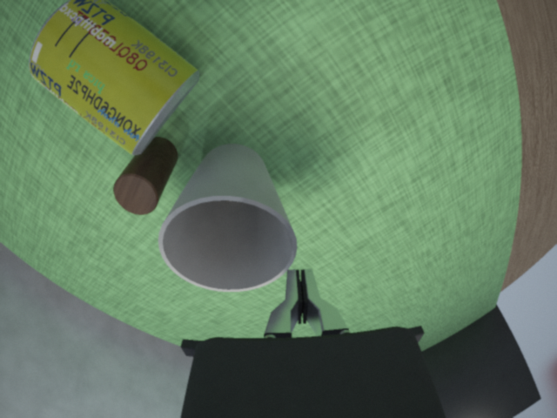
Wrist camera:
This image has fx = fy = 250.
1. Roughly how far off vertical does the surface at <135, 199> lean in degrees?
90
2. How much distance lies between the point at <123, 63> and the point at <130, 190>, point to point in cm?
8.7
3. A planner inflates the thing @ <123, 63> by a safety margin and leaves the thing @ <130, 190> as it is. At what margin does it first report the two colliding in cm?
0.5
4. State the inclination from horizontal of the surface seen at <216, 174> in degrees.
82
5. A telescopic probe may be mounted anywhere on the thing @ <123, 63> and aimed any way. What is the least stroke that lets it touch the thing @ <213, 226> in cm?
3.9
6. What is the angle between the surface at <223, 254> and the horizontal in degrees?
82
